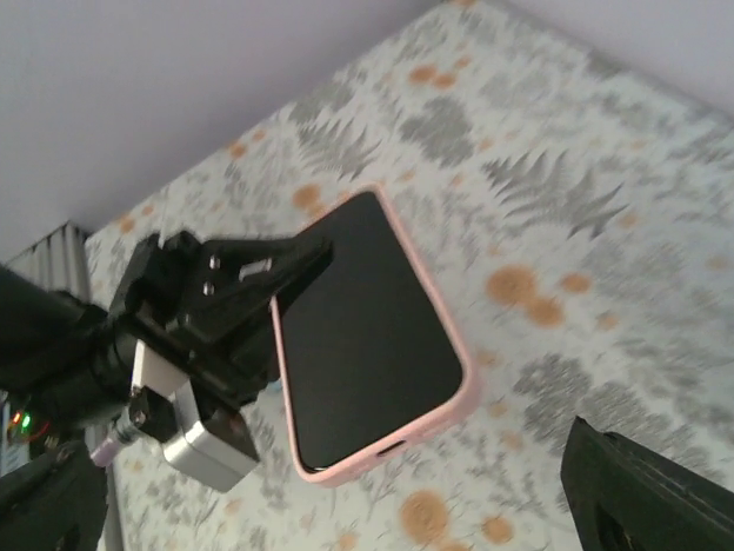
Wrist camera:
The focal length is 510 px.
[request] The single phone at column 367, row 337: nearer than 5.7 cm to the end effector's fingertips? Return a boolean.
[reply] False
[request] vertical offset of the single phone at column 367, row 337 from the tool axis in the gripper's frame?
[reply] Down by 3.3 cm
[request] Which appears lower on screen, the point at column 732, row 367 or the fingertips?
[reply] The fingertips
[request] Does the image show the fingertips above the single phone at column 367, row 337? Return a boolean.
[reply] False
